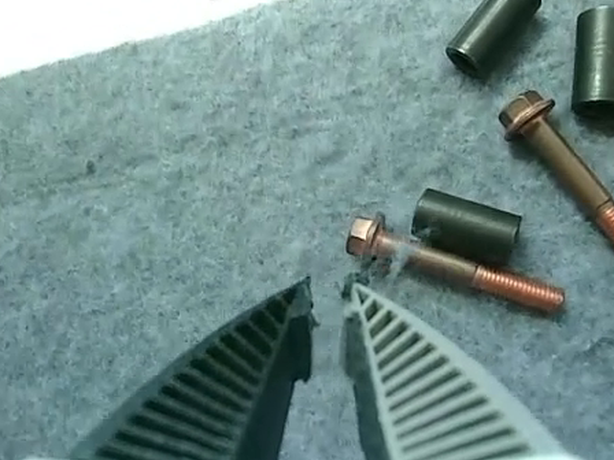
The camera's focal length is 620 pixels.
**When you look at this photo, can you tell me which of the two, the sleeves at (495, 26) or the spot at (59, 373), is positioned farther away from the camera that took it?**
The spot at (59, 373) is farther.

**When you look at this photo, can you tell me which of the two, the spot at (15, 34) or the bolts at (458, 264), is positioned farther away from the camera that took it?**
The spot at (15, 34) is farther.

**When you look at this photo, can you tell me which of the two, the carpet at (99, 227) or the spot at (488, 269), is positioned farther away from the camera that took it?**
The carpet at (99, 227) is farther.

